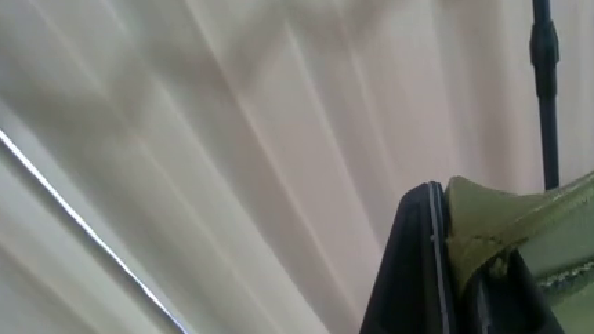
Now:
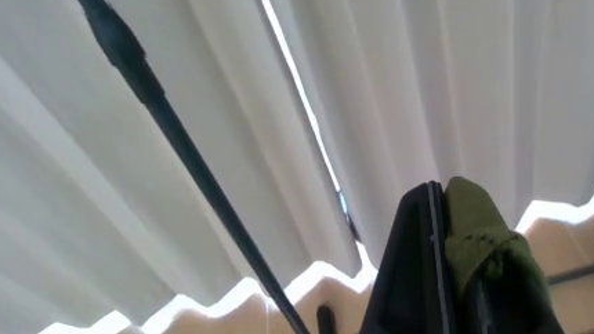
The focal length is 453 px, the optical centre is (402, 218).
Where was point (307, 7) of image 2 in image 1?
[133, 212]
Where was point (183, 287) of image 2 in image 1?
out of view
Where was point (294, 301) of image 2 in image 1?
out of view
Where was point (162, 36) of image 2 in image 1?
out of view
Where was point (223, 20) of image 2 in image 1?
[39, 245]
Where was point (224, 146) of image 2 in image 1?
out of view
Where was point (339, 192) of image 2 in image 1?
out of view
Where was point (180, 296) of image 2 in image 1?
out of view
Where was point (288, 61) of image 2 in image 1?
[125, 266]
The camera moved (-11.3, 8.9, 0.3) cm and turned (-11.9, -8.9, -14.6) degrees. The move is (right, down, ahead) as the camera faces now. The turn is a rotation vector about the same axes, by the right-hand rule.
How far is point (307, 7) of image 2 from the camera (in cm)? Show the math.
Match in image 1: (133, 212)
Lens distortion: small
Corrected for the turn = (133, 212) rotated by (11.9, 8.9, 14.6) degrees = (233, 64)
Shift in x = 233 - 307 = -74 px
Pixels from centre = 233 - 402 = -169 px
Depth = (focal length * move right - pixels from centre * move ahead) / shift = (453 * (-11.3) - (-169) * 0.3) / (-74) = (-5118.9 - (-50.7)) / (-74) = -5068.2 / (-74) = 68.5 cm
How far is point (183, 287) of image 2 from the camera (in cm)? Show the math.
Match in image 1: out of view, so can't triangulate
Depth by eye ~ 110.7 cm
